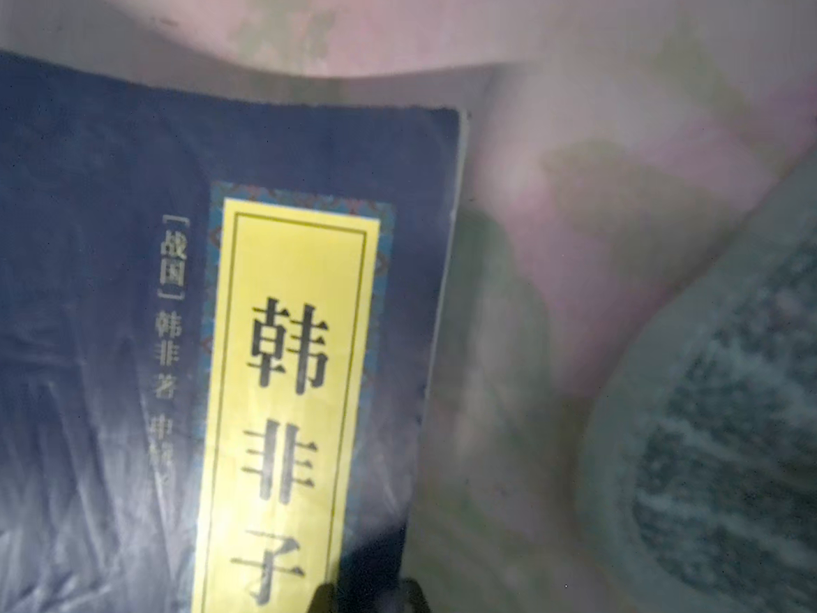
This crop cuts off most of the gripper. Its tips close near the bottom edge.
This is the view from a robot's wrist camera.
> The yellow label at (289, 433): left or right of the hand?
left
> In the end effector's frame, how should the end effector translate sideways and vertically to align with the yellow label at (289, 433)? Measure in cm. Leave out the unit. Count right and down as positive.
-1.2, -3.0
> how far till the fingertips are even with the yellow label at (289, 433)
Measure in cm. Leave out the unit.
0.9
